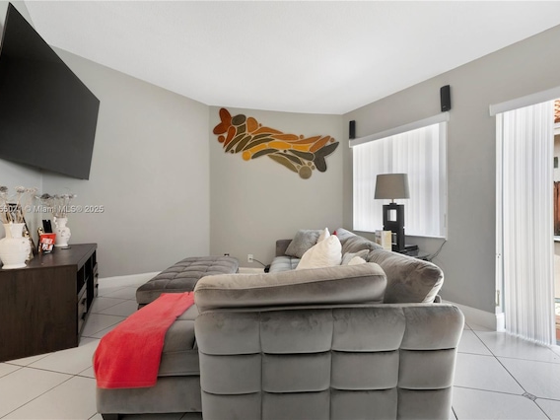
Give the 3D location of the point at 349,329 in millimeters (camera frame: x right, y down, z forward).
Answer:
(302, 517, 1201)

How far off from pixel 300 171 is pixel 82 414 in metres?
3.66

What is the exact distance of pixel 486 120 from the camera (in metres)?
2.59

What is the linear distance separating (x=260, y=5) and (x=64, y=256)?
8.55 feet

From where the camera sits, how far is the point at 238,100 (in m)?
4.10

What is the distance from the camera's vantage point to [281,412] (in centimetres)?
123

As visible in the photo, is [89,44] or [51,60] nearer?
[51,60]

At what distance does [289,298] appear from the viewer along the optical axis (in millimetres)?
1233

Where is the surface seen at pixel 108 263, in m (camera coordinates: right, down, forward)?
(-2.15, 0.68, 3.66)

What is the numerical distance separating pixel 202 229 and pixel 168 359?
3.11 m

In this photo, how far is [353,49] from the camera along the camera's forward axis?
105 inches

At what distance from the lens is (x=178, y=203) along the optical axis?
165 inches

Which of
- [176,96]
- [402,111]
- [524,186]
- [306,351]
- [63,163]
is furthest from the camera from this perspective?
[176,96]

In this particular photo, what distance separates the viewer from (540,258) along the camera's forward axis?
2243mm

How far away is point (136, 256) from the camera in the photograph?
3.83m

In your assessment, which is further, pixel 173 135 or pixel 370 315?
pixel 173 135

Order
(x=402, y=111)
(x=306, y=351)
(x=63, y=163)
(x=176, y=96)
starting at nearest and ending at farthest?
(x=306, y=351) → (x=63, y=163) → (x=402, y=111) → (x=176, y=96)

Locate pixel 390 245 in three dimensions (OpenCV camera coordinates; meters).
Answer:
(1.14, 0.36, 2.83)

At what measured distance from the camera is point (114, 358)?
4.45 feet

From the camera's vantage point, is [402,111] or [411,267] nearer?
[411,267]

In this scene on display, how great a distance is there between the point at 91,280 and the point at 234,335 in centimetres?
255

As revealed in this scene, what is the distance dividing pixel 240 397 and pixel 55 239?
271 cm

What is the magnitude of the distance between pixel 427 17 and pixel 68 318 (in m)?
3.60
